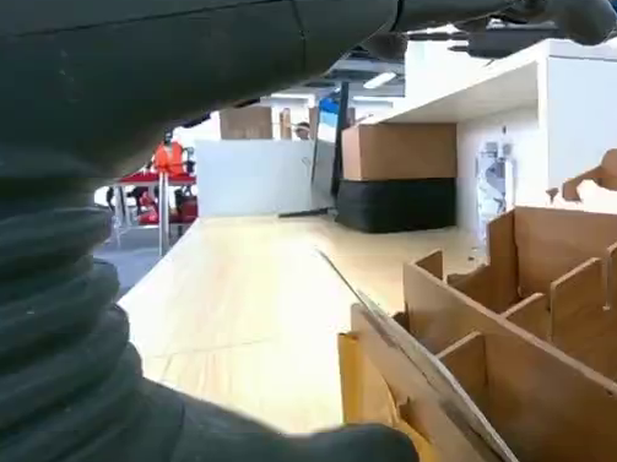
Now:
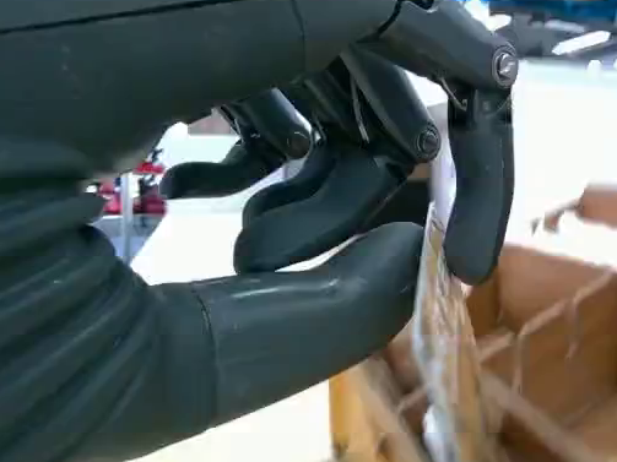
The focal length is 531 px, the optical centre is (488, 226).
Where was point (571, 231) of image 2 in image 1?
[592, 196]
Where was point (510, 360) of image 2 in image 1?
[540, 315]
